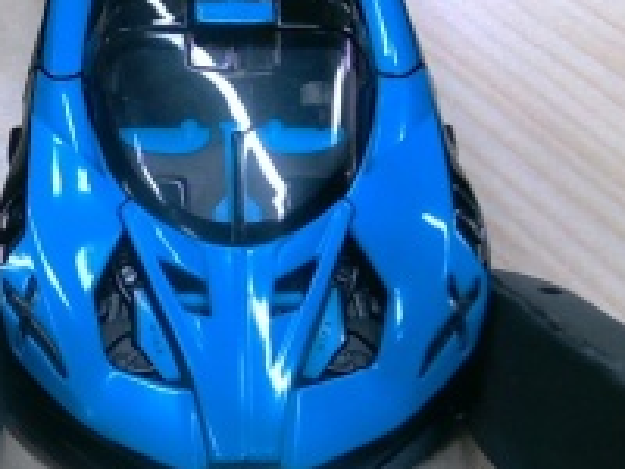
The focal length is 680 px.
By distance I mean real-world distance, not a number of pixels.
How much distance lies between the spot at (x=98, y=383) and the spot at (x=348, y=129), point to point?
around 4.6 centimetres
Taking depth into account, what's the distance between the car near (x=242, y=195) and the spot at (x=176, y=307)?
around 1.8 centimetres
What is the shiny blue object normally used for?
Playing with or display
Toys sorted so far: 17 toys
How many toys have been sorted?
17 toys
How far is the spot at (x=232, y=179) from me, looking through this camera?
around 8.7 centimetres
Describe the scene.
A glossy toy sports car with a dark see-through windscreen fills most of the view, seen from above its front end. It is on a pale surface with a wood-grain look. A black gripper part is at the right edge, close to the front of the car.
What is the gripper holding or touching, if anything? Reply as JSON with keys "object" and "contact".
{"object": "blue toy car", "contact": "appears to be touching or very close"}
